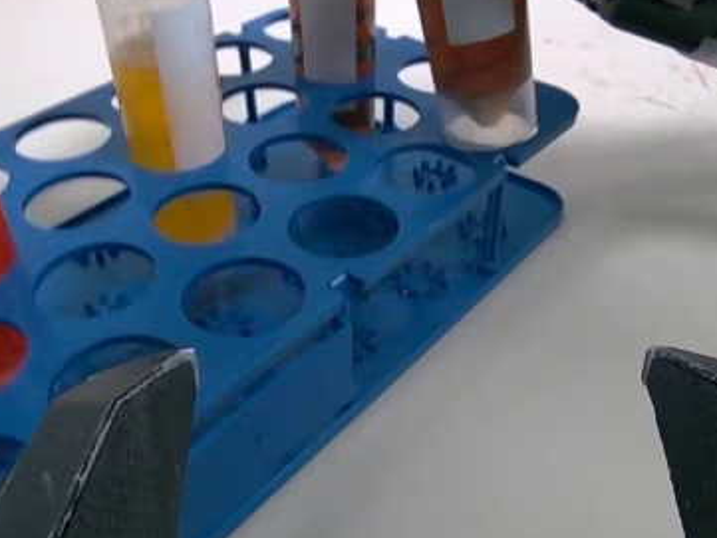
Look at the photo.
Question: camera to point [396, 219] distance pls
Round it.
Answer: Its depth is about 21 centimetres.

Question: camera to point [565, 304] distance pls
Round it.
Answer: Its depth is about 24 centimetres.

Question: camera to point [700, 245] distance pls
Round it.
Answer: Its depth is about 26 centimetres.

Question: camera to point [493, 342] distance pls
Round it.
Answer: Its depth is about 23 centimetres.

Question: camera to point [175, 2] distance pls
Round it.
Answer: Its depth is about 21 centimetres.

